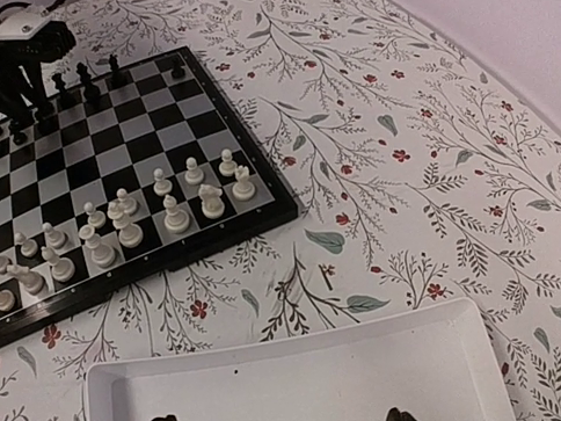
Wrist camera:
Question: How far is the board @ (239, 229) from where the picture was taken?
A. 63.6 centimetres B. 30.2 centimetres
Answer: B. 30.2 centimetres

Question: For this image, determine the depth of the tray @ (297, 408).
A. 23.6 centimetres B. 48.1 centimetres
Answer: A. 23.6 centimetres

Question: Estimate the distance from the camera to the spot at pixel (312, 265).
A. 46.1 centimetres B. 30.2 centimetres
Answer: B. 30.2 centimetres

Question: How far does the spot at pixel (186, 333) lie from the point of view of this shot?
A. 57.7 centimetres B. 26.8 centimetres
Answer: B. 26.8 centimetres

Question: Less than 20 centimetres between the lens and the spot at pixel (66, 142)?
A. Yes B. No
Answer: B. No

